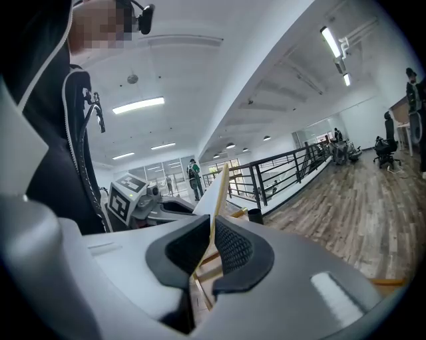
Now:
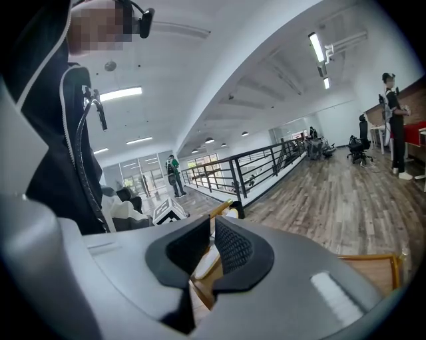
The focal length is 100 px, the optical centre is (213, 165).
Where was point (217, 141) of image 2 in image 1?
[238, 146]
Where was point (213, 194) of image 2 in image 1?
[233, 200]
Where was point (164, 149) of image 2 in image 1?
[186, 154]
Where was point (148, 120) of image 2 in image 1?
[171, 127]
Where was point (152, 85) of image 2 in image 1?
[174, 95]
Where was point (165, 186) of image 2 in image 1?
[186, 190]
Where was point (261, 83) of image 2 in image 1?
[280, 85]
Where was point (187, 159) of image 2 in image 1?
[208, 163]
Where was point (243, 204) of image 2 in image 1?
[263, 212]
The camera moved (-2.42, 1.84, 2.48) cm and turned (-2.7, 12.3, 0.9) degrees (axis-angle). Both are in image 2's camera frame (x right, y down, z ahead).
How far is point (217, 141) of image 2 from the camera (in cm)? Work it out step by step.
Same point in image 1: (238, 146)
Lens distortion: small
Corrected for the turn = (238, 146) rotated by (2.7, -12.3, -0.9) degrees = (216, 141)
Parallax in x = 216 - 217 = -1 px, too small to triangulate
Depth by eye ≈ 610.6 cm
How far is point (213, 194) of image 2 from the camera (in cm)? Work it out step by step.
Same point in image 1: (233, 200)
Lens distortion: small
Corrected for the turn = (233, 200) rotated by (2.7, -12.3, -0.9) degrees = (212, 194)
Parallax in x = 212 - 213 = -1 px, too small to triangulate
Depth by eye ≈ 270.6 cm
